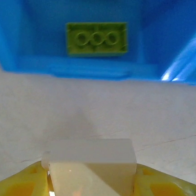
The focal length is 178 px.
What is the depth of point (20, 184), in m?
0.070
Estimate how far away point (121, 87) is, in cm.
21.9
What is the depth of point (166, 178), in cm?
7.3
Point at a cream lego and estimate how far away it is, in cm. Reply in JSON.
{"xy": [90, 165], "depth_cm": 7.9}
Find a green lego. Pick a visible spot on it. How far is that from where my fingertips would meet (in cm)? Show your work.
Where the fingertips would meet: pixel (91, 174), depth ≈ 9.3 cm
Green lego: pixel (96, 39), depth ≈ 18.8 cm
Ahead = object depth - fingertip depth = 18.8 - 9.3 = 9.5 cm
Right of the fingertips ≈ 0.6 cm
Down from the fingertips ≈ -10.7 cm
Total distance = sqrt(ahead^2 + right^2 + down^2) = sqrt(9.5^2 + 0.6^2 + (-10.7)^2) = 14.3 cm
